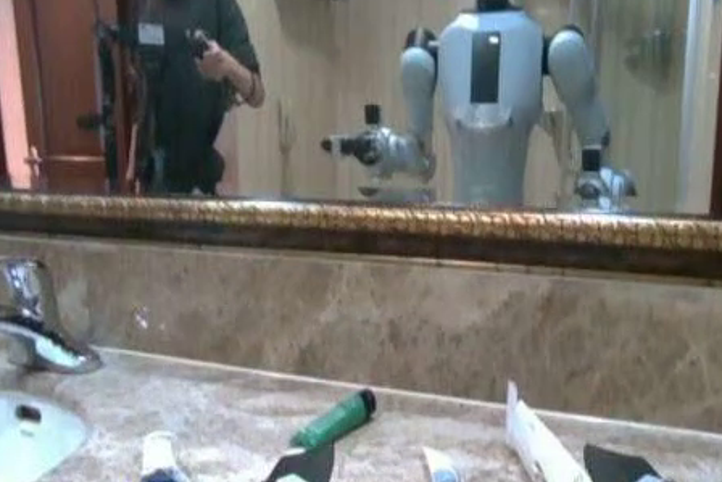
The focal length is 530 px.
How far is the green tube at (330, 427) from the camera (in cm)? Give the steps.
True size: about 9.5 cm
Edges: (300, 447), (374, 398)
Apparent size = sqrt((374 - 300)^2 + (447 - 398)^2) = 89 px
Distance from the camera = focal length * true size / apparent size = 530 * 9.5 / 89 = 56.6 cm
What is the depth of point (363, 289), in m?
0.669
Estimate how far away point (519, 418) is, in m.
0.512
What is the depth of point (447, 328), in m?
0.640
